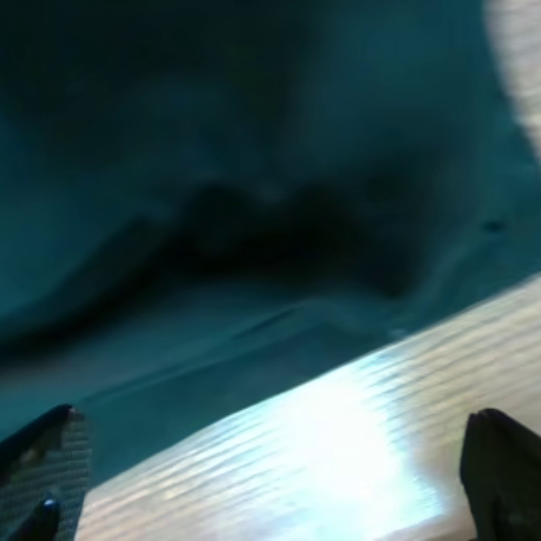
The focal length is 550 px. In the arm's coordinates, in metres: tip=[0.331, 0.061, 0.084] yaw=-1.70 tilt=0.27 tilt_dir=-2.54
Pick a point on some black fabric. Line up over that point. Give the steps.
Black fabric: pixel (151, 173)
Going straight down, the gripper lands at: (223, 182)
Gap right in the image ≈ -0.021 m
Gap up in the image ≈ 0.005 m
Image right, in the arm's axes = (cos(yaw), sin(yaw)) = (cos(-1.70), sin(-1.70)) = (-0.129, -0.992)
Image up, in the arm's axes = (-sin(yaw), cos(yaw)) = (0.992, -0.129)
Move = gap right * image right + gap up * image up = -0.021 * (-0.129, -0.992) + 0.005 * (0.992, -0.129) = (0.008, 0.020) m
Goal = tip + move = (0.331, 0.061) + (0.008, 0.020) = (0.339, 0.081) m
Length of the move = sqrt(0.008^2 + 0.020^2) = 0.022 m
Lined up before the move (within 0.02 m)? 0.022 >= 0.02, so no
